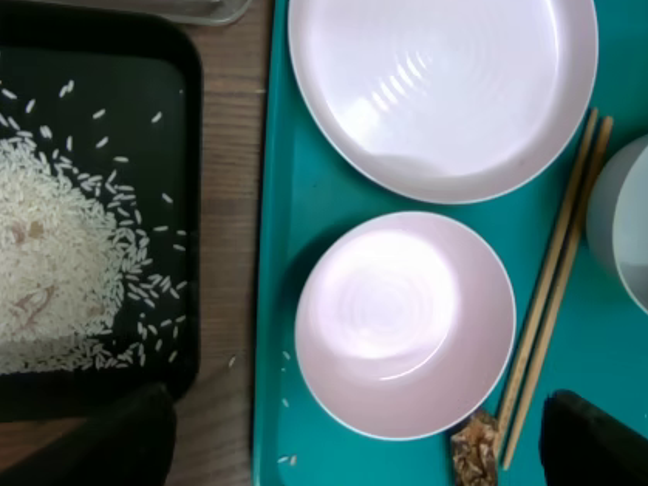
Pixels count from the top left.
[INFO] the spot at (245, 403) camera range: 29.8 cm.
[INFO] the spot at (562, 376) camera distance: 33.0 cm.
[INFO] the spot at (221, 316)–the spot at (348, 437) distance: 10.7 cm.
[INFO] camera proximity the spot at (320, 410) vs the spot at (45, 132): The spot at (45, 132).
